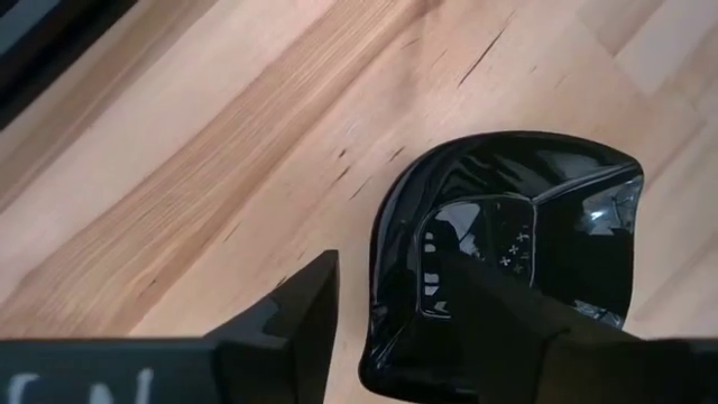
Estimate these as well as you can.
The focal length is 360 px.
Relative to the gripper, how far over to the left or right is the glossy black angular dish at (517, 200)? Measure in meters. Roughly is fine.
0.04 to the right
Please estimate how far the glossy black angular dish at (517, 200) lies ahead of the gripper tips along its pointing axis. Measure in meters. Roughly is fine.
0.01
